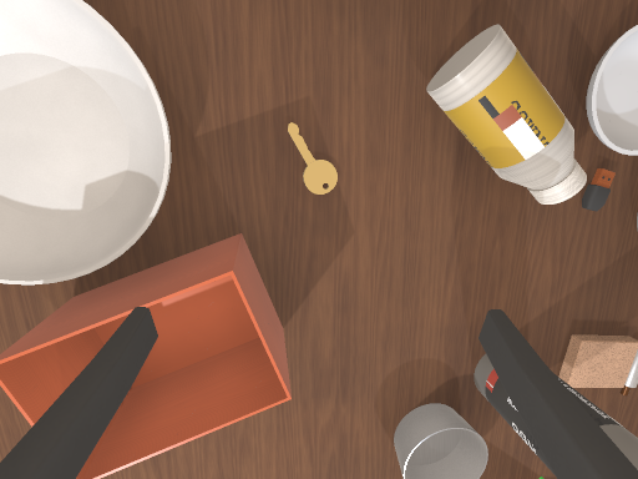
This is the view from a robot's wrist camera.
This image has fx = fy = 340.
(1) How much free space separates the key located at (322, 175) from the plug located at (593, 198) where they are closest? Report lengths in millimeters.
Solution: 185 mm
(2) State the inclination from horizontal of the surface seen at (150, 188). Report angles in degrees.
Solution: 44°
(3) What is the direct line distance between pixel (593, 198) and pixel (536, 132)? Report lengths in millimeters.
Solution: 103 mm
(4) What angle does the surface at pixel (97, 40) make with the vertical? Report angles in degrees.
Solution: 45°
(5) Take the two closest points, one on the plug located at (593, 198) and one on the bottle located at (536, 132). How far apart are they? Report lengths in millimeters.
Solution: 37 mm
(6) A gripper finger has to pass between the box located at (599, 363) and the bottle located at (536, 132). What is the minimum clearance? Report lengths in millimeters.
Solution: 133 mm
